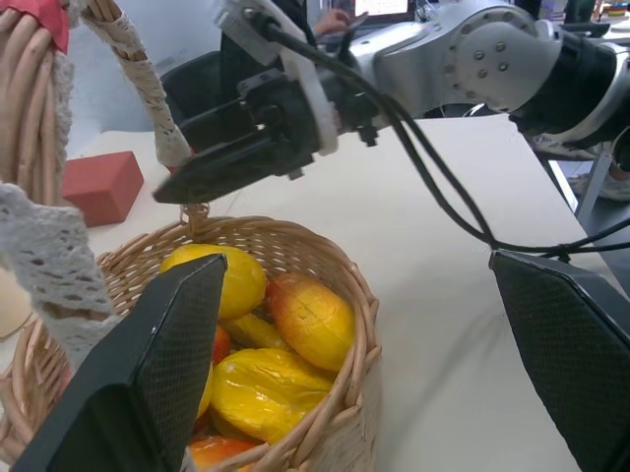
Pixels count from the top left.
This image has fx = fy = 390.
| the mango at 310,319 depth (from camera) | 0.227 meters |
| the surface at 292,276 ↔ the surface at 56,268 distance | 0.190 meters |
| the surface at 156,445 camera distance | 0.063 meters |
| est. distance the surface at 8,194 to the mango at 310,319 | 0.174 meters |
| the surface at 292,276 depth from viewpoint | 0.261 meters |
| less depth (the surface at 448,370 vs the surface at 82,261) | the surface at 82,261 |
